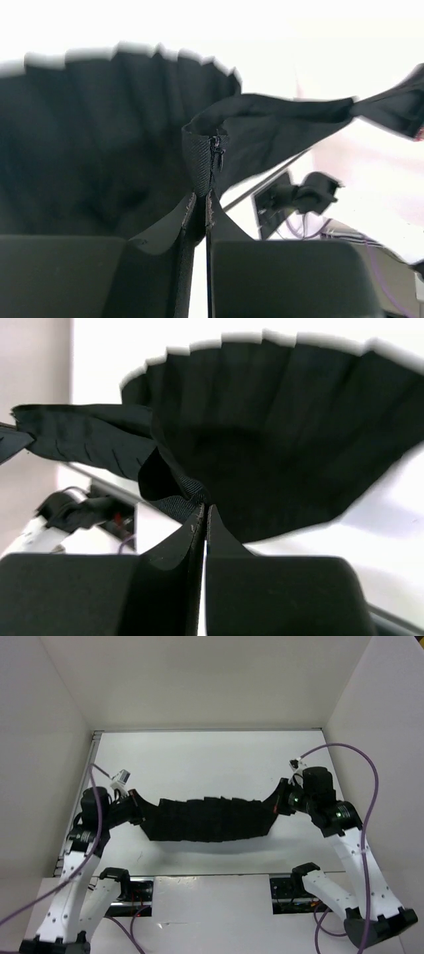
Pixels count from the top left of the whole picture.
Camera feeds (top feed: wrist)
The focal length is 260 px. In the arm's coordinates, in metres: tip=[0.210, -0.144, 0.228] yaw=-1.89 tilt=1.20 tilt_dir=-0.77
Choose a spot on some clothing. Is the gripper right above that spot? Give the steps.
Clothing: at (100, 132)
Where the gripper would land: (70, 190)
Error right in the picture ≈ 0.025 m
Error up in the picture ≈ 0.066 m
Picture right, in the arm's axes = (cos(yaw), sin(yaw)) = (cos(-1.89), sin(-1.89)) = (-0.314, -0.949)
Picture up, in the arm's axes = (-sin(yaw), cos(yaw)) = (0.949, -0.314)
Move = error right * picture right + error up * picture up = 0.025 * (-0.314, -0.949) + 0.066 * (0.949, -0.314) = (0.055, -0.044) m
Target = tip + move = (0.210, -0.144) + (0.055, -0.044) = (0.265, -0.188) m
Distance to move = sqrt(0.055^2 + (-0.044)^2) = 0.070 m
Lined up (within 0.02 m)? 0.070 >= 0.02, so no
